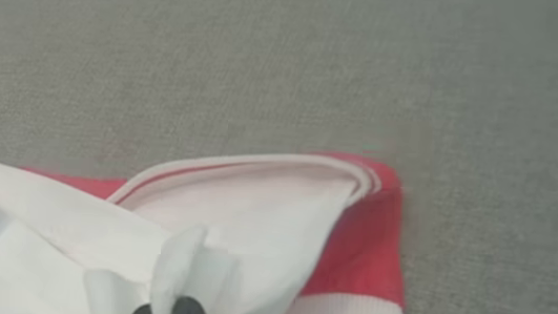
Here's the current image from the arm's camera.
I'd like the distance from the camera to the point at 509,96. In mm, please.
188 mm
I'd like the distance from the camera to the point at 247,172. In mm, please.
151 mm
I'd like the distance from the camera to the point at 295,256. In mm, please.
126 mm
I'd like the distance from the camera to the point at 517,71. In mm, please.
194 mm
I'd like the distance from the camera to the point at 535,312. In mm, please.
144 mm
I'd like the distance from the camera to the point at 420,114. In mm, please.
189 mm
